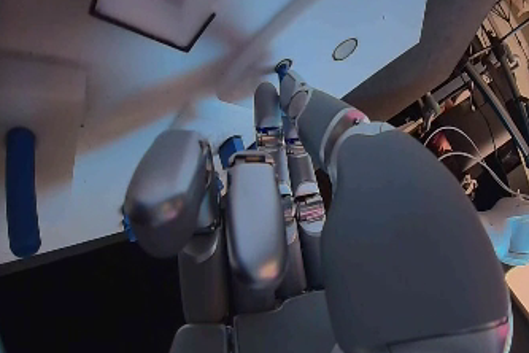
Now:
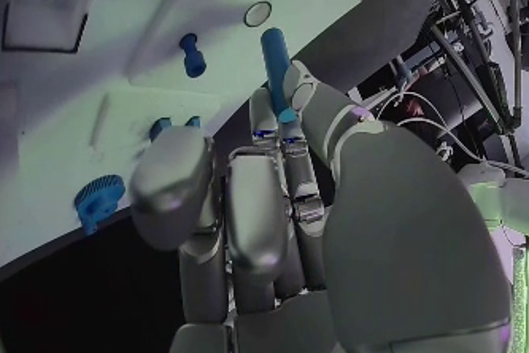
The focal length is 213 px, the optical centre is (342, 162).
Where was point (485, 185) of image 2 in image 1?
[520, 218]
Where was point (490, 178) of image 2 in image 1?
[524, 212]
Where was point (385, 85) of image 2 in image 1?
[411, 116]
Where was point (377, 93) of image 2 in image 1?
[403, 124]
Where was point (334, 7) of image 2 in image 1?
[398, 46]
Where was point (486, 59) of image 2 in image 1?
[517, 94]
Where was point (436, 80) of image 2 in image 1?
[463, 113]
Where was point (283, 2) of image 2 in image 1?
[365, 40]
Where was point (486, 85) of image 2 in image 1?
[517, 118]
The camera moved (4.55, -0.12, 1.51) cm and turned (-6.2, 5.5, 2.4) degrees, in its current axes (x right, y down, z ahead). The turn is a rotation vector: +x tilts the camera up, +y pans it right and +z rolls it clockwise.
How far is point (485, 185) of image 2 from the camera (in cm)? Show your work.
In image 1: (520, 218)
Lens distortion: too large to triangulate
Estimated depth ≈ 37.8 cm
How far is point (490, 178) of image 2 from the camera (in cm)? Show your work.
In image 1: (524, 212)
Lens distortion: too large to triangulate
Estimated depth ≈ 37.6 cm
